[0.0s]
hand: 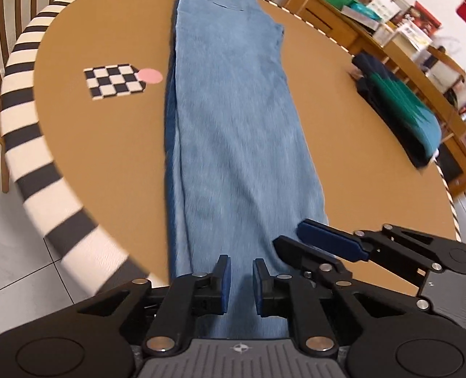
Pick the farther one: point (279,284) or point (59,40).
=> Point (59,40)
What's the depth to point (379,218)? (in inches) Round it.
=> 11in
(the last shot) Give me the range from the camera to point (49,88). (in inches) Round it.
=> 7in
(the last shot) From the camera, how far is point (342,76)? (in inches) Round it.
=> 19in
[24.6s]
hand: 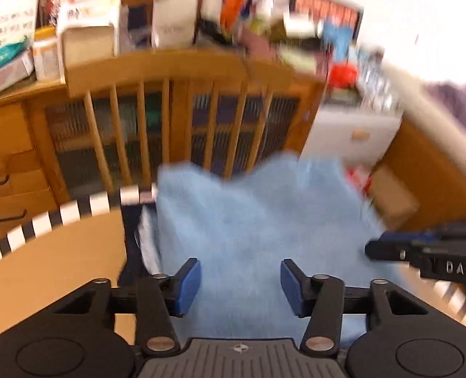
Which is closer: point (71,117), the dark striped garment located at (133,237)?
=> The dark striped garment located at (133,237)
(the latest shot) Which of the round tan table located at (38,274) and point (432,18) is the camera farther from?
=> Point (432,18)
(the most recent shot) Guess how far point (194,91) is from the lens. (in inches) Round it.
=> 22in
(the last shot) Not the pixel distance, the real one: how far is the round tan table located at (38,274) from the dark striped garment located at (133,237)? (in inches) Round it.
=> 6in
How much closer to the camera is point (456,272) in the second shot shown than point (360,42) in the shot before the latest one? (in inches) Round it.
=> 30in
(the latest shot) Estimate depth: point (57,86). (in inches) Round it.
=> 18in
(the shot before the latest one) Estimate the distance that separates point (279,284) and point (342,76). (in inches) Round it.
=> 20in
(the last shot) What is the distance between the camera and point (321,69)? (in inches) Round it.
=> 25in
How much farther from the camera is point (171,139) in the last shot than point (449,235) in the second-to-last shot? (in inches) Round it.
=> 11in
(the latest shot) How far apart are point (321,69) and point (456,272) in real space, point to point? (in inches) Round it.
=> 24in
